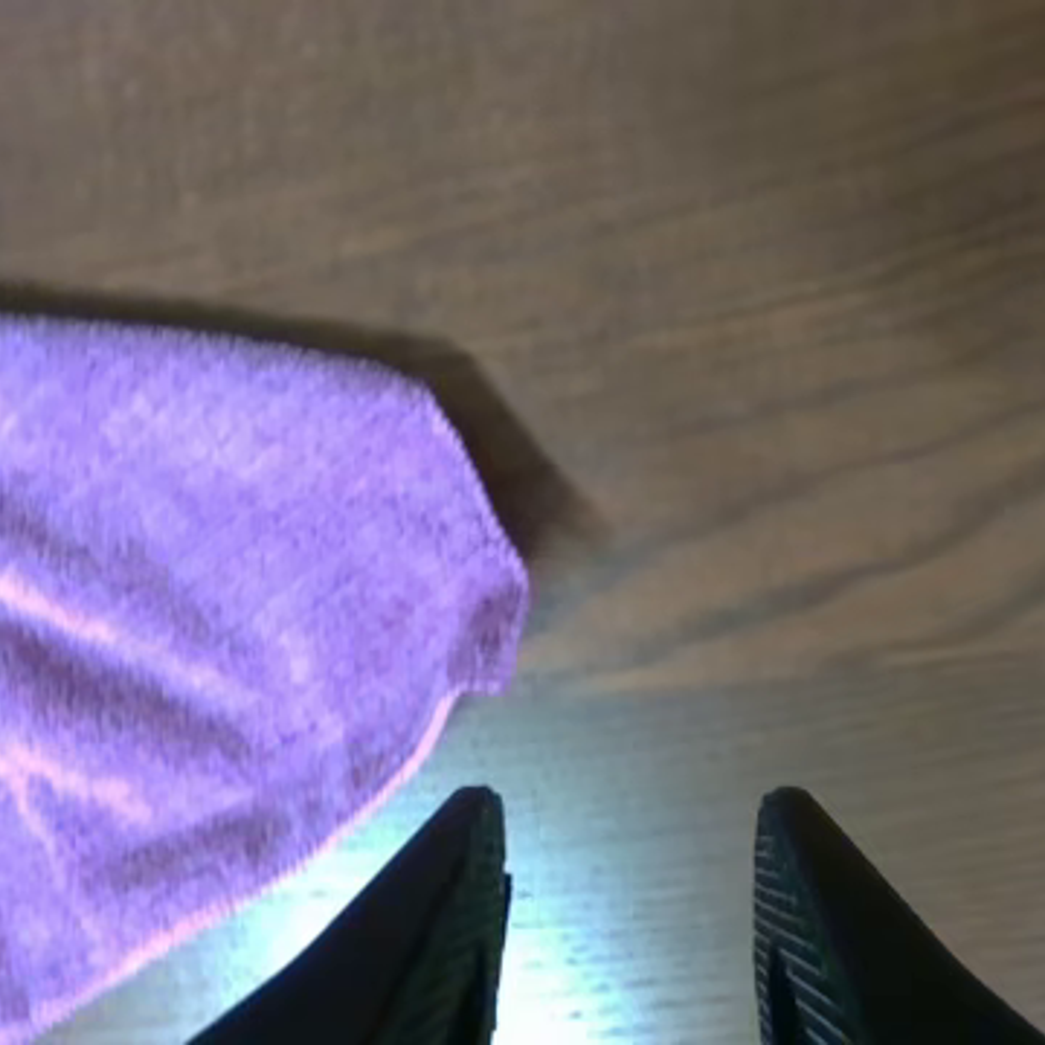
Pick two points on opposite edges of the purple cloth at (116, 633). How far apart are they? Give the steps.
Real size: about 16.0 cm
Edge pixels: (116, 326), (116, 976)
Size in pixels = 976 - 326 = 650 px
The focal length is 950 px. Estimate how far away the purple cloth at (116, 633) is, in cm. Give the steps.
Depth = focal length * real size / size in pixels = 950 * 16.0 / 650 = 23.4 cm
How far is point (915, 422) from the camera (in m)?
0.22
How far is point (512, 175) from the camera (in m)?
0.23
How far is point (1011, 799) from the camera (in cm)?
22.5
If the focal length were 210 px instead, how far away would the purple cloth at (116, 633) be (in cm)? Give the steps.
Depth = focal length * real size / size in pixels = 210 * 16.0 / 650 = 5.2 cm
